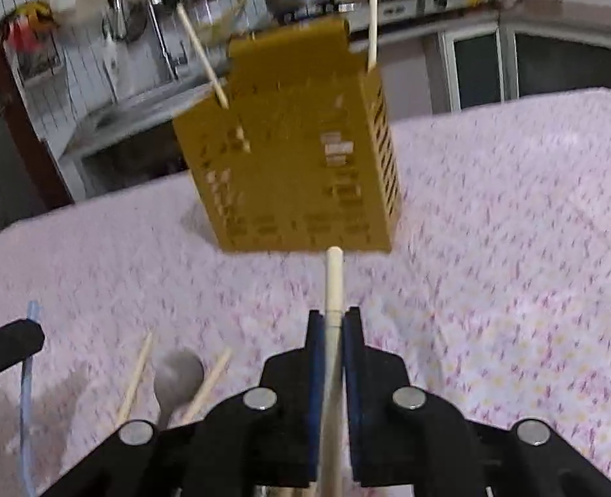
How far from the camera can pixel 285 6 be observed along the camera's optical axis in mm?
1122

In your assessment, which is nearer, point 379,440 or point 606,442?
point 379,440

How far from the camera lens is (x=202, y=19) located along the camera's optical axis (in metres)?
1.305

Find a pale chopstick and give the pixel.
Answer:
[332,408]

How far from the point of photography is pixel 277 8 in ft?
3.719

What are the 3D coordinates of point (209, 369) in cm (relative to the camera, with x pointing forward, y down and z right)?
(25.0, 7.9, -6.2)

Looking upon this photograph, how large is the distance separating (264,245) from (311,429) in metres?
0.263

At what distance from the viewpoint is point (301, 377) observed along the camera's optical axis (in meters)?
0.088

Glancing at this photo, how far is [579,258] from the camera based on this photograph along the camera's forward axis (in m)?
0.230

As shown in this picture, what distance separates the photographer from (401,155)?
1.354 ft

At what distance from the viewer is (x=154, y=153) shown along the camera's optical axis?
40.91 inches

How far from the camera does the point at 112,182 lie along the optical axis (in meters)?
1.046

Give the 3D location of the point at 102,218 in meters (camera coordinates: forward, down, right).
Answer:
(0.489, -0.036, -0.271)

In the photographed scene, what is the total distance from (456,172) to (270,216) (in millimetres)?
181

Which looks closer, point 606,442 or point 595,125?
point 606,442

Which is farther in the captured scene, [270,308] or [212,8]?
[212,8]

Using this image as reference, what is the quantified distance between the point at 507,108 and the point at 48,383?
1.902 feet

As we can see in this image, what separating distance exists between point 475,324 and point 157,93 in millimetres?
1256
